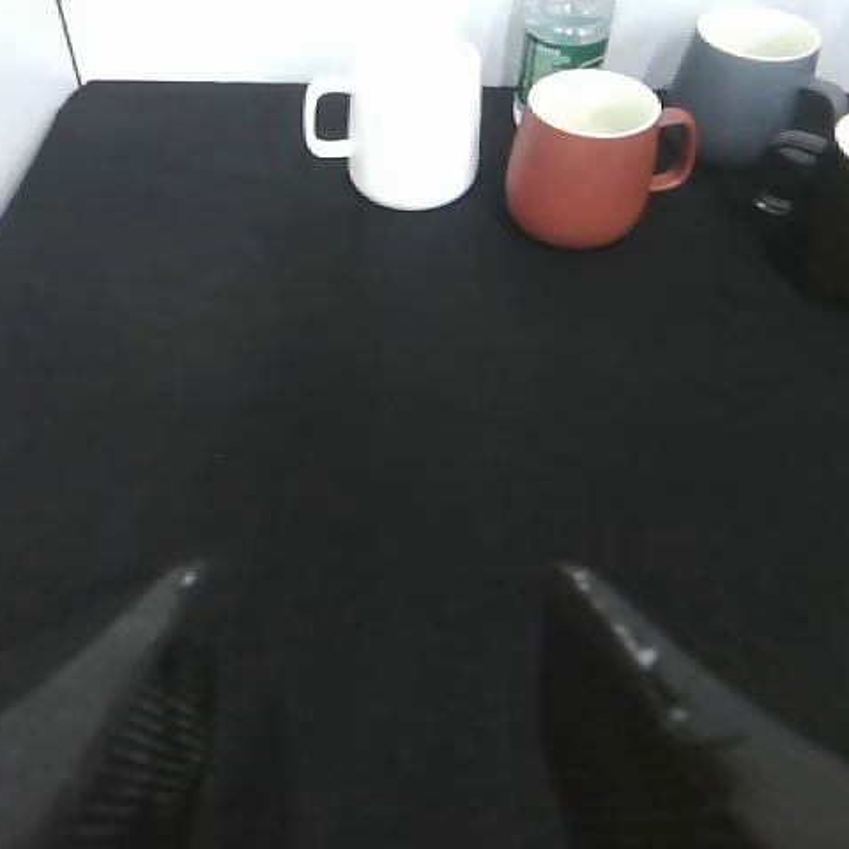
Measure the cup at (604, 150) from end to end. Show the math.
Physical size ≈ 10.6 cm
Endpoints: (573, 246), (628, 76)
Apparent size = √((628 - 573)² + (246 - 76)²) = 179 px
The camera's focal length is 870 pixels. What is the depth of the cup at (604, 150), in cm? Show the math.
Distance = focal length × physical size / apparent size = 870 × 10.6 / 179 = 51.5 cm
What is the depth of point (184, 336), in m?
0.49
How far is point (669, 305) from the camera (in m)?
0.51
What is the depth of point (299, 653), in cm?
36.1
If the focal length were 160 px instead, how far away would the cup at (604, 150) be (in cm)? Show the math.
Distance = focal length × physical size / apparent size = 160 × 10.6 / 179 = 9.5 cm
